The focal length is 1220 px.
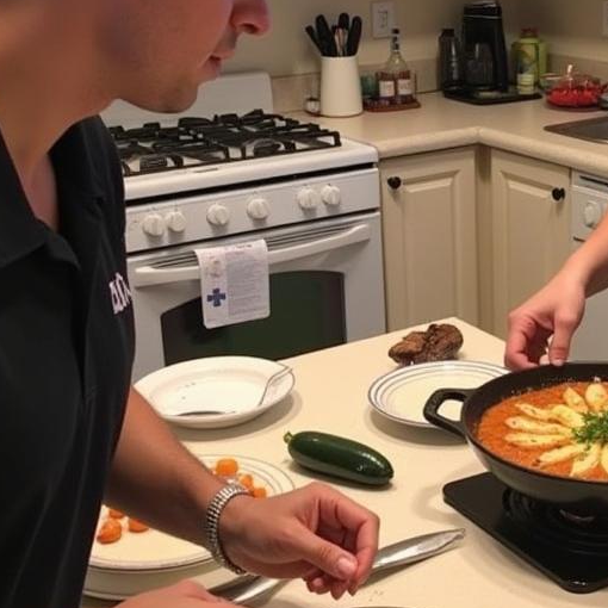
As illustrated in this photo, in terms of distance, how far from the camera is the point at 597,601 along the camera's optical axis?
1.19 metres

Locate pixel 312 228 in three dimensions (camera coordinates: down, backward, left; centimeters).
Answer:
(-20, -320, -2)

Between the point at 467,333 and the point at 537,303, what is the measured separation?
0.32 metres

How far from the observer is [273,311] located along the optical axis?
323 cm

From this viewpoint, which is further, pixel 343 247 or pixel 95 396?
pixel 343 247

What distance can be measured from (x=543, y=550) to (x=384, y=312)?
218 cm

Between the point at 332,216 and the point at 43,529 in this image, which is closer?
the point at 43,529

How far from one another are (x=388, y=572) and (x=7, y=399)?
503 mm

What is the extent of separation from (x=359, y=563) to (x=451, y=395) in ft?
1.18

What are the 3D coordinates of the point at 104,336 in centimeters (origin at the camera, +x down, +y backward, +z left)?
(3, -108, 17)

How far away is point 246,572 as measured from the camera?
1.22 meters

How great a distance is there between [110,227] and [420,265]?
2345 millimetres

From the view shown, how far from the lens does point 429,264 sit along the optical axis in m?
3.51

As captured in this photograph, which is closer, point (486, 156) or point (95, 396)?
point (95, 396)

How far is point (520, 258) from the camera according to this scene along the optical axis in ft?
11.4

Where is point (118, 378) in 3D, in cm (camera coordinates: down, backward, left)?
(7, -112, 17)

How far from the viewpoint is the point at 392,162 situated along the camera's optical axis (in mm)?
3344

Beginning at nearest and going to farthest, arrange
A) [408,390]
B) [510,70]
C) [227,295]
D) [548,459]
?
[548,459]
[408,390]
[227,295]
[510,70]

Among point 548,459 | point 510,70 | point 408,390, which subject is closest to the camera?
point 548,459

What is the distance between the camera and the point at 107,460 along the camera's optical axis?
3.73 feet

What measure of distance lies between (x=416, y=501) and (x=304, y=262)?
1841mm

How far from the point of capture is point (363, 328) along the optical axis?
3.37 m

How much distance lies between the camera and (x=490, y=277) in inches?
143
